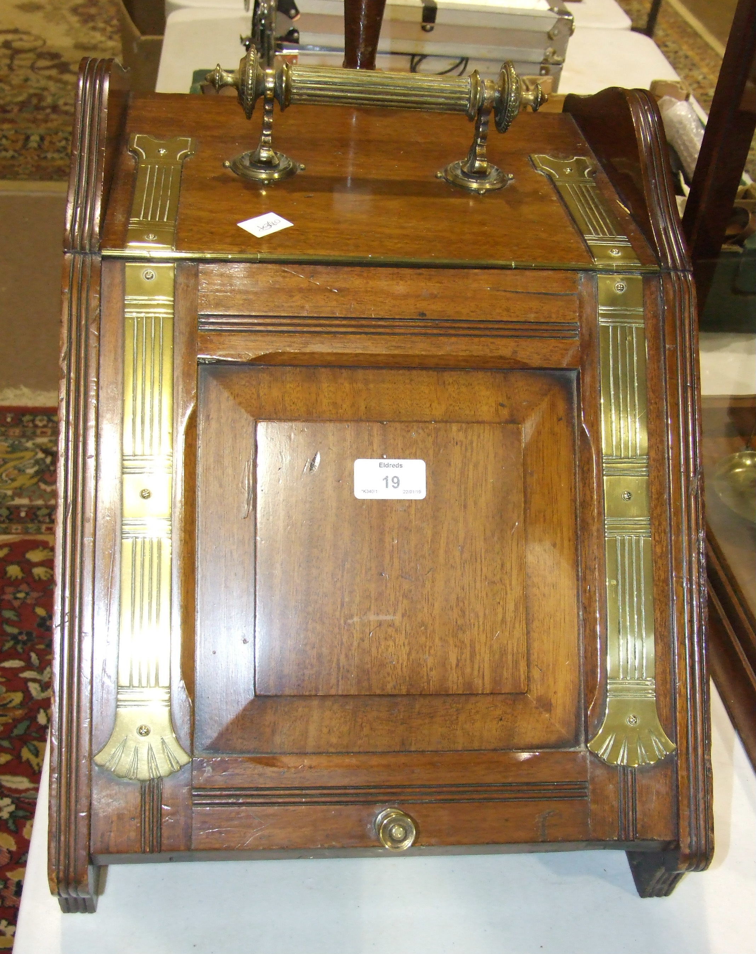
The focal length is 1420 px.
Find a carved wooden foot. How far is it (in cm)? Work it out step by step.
Location: (655, 872)
Edges: (627, 860), (678, 881)
Span in the image = √((678 - 627)² + (881 - 860)²) = 55 px
Physical span ≈ 3.1 cm
Distance = focal length · physical span / span in the image = 1420 · 3.1 / 55 = 80.0 cm
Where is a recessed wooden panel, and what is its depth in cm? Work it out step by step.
Location: (240, 560)
Edges: (194, 709), (572, 426)
Span in the image = √((572 - 194)² + (709 - 426)²) = 472 px
Physical span ≈ 25.5 cm
Distance = focal length · physical span / span in the image = 1420 · 25.5 / 472 = 76.7 cm
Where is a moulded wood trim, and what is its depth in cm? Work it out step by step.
Location: (76, 593)
Edges: (67, 908), (76, 255)
Span in the image = √((76 - 67)² + (908 - 255)²) = 653 px
Physical span ≈ 34.1 cm
Distance = focal length · physical span / span in the image = 1420 · 34.1 / 653 = 74.2 cm
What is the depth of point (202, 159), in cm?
84.1
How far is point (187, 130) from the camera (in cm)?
86.6
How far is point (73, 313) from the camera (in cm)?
74.8
